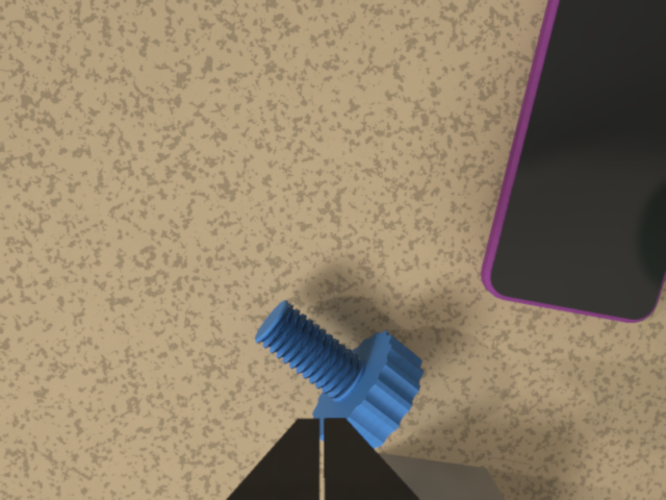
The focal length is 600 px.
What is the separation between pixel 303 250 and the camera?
244 mm

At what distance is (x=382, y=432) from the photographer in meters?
0.211

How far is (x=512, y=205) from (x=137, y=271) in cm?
15.3

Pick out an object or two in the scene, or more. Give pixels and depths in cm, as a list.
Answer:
- bolt (344,376): 22.3 cm
- phone (587,167): 23.8 cm

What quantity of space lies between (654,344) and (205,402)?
19.7cm

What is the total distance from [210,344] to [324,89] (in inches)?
4.47

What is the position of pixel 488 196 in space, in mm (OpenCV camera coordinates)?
(64, -22, 246)

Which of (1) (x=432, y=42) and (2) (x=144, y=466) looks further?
(2) (x=144, y=466)

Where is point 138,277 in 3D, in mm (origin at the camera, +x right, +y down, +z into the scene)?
(-78, 11, 241)

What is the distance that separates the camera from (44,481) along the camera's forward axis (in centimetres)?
25.4

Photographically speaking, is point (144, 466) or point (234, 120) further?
point (144, 466)

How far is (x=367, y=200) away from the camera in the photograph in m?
0.243

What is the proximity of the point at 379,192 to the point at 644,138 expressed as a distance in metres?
0.107

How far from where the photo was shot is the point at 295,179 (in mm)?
239

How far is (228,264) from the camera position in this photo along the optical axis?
24.3 cm

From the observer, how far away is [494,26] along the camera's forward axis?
0.768ft

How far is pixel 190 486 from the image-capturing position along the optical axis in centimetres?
25.9
